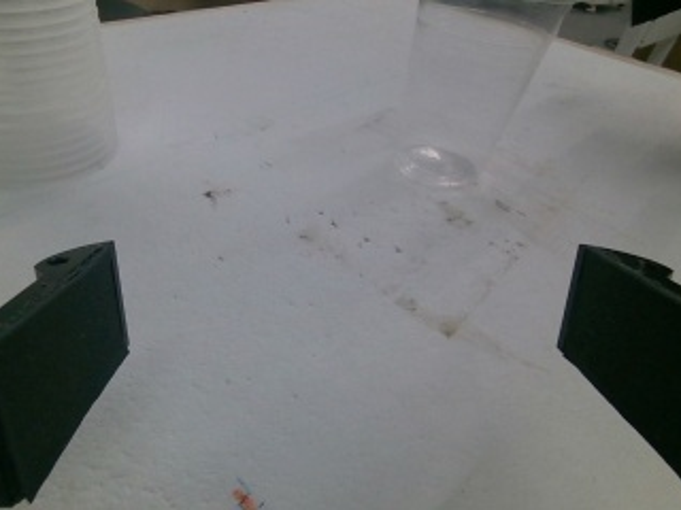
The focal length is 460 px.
Operator: Depth of pixel (426, 453) from the viewer? Round it. Reply in plain English.
Robot: The camera is 13 cm from pixel (426, 453).
Operator: Along the viewing direction, how far away is pixel (367, 415)? Round it. Reply in plain English.
Robot: Looks like 14 cm.
Operator: Check which of pixel (590, 256) and pixel (273, 379) is farther from the camera. Reply in plain English.
Robot: My answer is pixel (273, 379).
